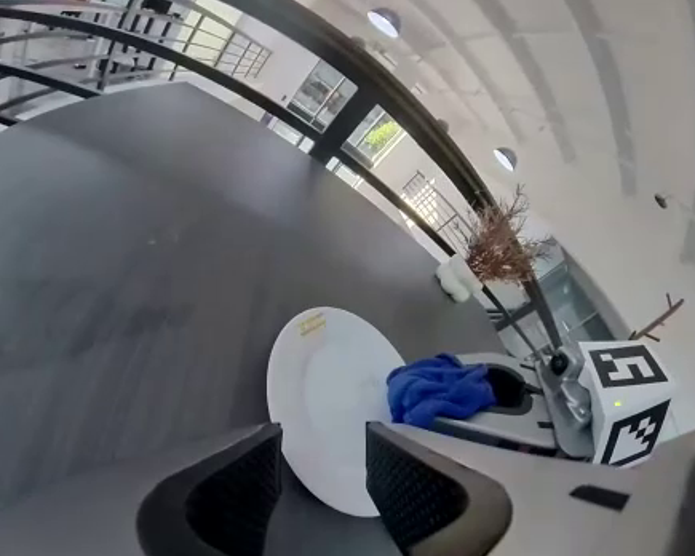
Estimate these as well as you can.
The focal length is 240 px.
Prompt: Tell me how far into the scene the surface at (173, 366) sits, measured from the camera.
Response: 11.1 cm.

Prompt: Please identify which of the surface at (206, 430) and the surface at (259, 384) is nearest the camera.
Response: The surface at (206, 430).

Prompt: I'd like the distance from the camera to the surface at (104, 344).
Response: 8.9 cm.

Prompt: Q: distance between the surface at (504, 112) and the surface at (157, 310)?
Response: 612.7 cm.

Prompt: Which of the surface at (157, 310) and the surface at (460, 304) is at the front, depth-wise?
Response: The surface at (157, 310).

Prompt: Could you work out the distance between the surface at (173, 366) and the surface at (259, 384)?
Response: 5.6 cm.

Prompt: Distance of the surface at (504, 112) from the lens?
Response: 403.6 cm.

